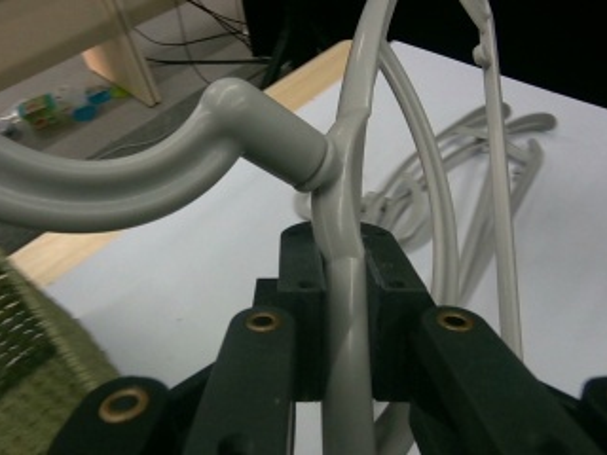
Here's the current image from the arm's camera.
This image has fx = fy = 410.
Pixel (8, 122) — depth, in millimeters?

Approximately 1762 millimeters.

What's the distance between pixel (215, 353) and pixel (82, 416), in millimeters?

Approximately 311 millimeters.

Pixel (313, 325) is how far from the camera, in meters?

Approximately 0.077 meters.

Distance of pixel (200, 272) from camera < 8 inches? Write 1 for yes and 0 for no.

0

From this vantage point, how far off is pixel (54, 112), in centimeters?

Approximately 173.4 centimeters.

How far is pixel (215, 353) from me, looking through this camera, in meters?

Approximately 0.350 meters.

